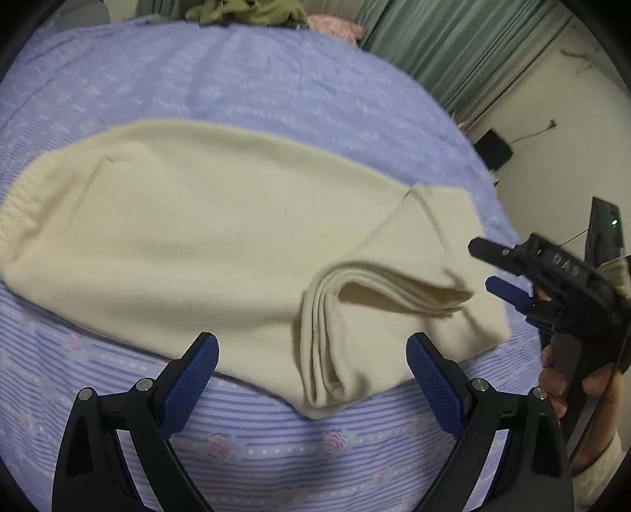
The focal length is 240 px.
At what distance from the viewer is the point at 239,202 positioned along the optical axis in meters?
0.210

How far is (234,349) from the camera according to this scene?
153 millimetres

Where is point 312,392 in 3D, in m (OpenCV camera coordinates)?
(-0.001, 0.087, 0.154)

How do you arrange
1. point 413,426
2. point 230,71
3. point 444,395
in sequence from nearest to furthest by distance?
point 444,395
point 413,426
point 230,71

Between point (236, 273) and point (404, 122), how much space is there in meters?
0.520

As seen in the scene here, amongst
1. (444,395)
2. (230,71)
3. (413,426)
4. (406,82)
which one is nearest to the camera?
(444,395)

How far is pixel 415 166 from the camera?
37.5 cm

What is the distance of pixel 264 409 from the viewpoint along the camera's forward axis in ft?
0.509

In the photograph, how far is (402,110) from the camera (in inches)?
20.28

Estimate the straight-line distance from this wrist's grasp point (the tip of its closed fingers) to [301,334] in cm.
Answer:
5.0

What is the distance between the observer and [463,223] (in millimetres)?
292

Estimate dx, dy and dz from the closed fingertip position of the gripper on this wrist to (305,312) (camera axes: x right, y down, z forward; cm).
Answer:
(-0.6, -0.2, 4.3)

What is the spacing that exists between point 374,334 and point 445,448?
0.591ft

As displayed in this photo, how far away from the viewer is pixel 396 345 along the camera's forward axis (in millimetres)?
194

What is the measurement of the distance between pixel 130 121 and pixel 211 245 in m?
0.235

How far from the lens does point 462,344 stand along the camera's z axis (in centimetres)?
21.5

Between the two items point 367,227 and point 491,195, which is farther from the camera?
point 491,195

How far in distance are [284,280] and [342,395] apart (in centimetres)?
10.0

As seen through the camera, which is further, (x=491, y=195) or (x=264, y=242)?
(x=491, y=195)

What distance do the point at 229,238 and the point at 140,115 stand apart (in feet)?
0.781

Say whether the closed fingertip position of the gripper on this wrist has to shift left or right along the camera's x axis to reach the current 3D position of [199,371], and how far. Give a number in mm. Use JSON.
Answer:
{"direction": "left", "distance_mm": 48}

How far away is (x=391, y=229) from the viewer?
25.1 cm

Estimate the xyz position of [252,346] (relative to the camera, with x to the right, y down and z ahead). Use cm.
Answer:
(-4.2, 5.5, 15.8)

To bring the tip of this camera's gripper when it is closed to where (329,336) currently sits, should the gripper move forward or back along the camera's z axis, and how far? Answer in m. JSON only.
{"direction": "forward", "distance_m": 0.034}

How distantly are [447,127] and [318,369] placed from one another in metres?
0.884

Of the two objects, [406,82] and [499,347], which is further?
[406,82]

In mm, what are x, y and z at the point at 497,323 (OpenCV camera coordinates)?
(242, 73, 244)
